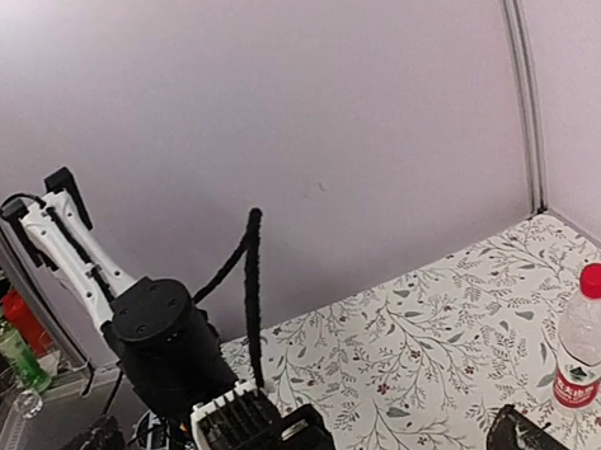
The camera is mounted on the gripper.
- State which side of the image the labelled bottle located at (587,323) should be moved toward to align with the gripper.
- left
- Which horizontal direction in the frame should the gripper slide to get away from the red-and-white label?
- left
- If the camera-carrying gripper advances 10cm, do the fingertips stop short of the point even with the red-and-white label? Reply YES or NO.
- YES
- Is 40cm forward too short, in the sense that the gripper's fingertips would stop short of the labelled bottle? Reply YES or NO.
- NO
